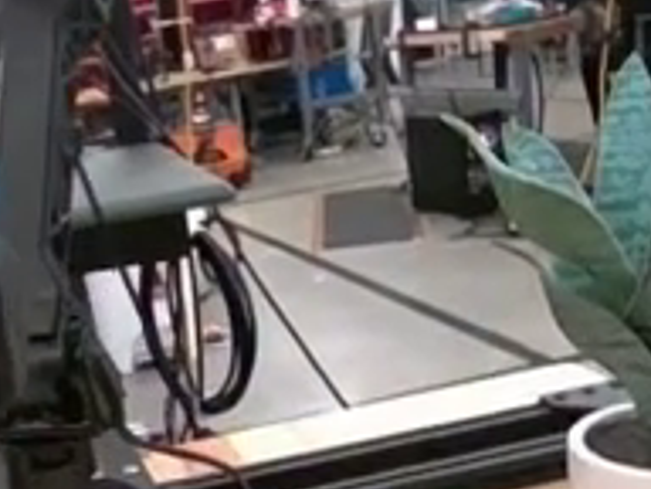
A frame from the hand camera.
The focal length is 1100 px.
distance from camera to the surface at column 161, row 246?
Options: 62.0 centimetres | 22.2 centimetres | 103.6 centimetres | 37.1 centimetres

103.6 centimetres

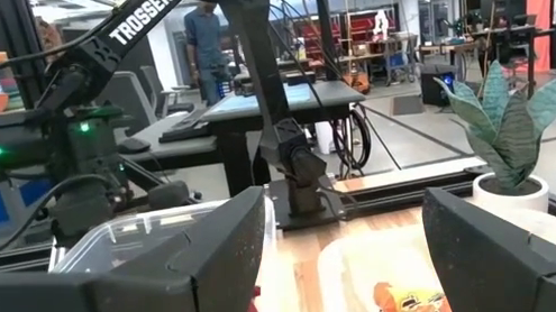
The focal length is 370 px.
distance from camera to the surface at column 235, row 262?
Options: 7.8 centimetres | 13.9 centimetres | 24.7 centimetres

7.8 centimetres

